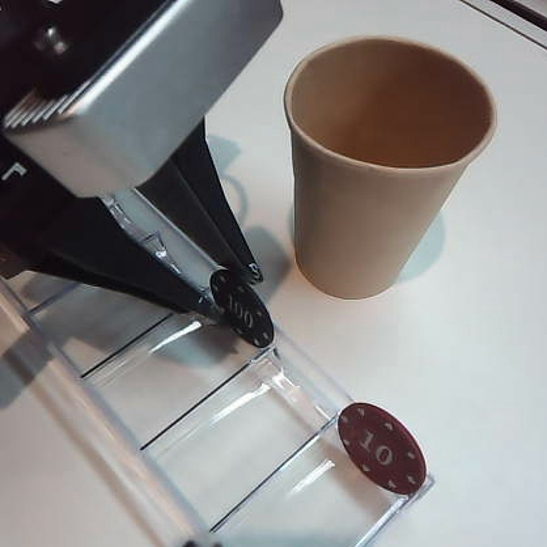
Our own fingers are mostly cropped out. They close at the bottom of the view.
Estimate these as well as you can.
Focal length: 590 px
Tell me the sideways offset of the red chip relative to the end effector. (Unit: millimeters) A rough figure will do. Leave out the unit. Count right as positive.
51
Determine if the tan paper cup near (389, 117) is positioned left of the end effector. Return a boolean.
false
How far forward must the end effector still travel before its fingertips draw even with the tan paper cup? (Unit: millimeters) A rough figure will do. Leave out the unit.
202
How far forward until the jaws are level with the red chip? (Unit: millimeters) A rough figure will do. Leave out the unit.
100
